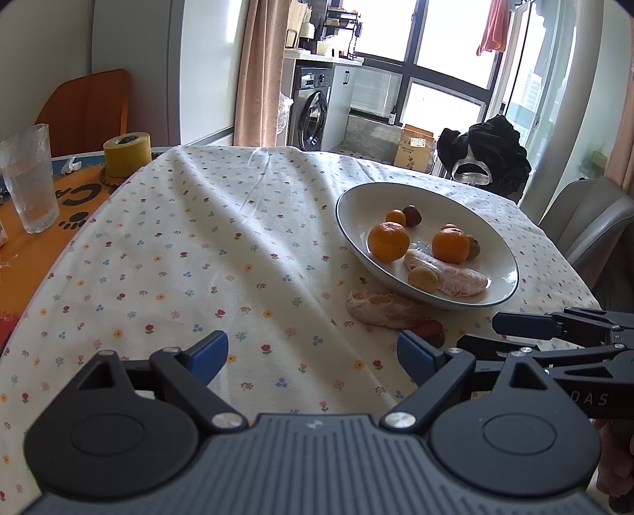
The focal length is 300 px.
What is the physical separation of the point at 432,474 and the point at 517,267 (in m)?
0.291

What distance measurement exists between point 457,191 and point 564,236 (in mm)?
880

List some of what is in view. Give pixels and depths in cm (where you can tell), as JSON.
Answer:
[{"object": "white plate", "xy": [504, 262], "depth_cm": 27.4}, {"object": "yellow tape roll", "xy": [126, 153], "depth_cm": 35.0}, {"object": "dark red fruit", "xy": [431, 331], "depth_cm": 20.6}, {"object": "grey chair", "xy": [585, 221]}]

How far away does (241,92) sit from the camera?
0.998 m

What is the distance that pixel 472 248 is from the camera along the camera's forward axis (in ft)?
0.974

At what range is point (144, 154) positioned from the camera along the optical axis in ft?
1.228

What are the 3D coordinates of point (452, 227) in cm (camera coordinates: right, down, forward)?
(16.0, -4.2, 31.4)

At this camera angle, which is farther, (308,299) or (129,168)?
(129,168)

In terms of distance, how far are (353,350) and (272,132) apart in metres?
1.246

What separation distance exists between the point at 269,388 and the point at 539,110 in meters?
1.746

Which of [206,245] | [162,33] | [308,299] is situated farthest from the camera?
[162,33]

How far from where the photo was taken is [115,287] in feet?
0.687

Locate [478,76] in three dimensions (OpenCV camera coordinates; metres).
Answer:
(1.478, -1.687, 1.942)

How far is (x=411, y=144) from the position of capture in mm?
2207

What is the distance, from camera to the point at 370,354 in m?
0.206

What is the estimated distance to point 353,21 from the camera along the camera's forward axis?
1965 millimetres

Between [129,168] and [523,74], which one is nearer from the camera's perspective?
[129,168]

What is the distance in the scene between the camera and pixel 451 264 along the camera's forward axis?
27.2 centimetres
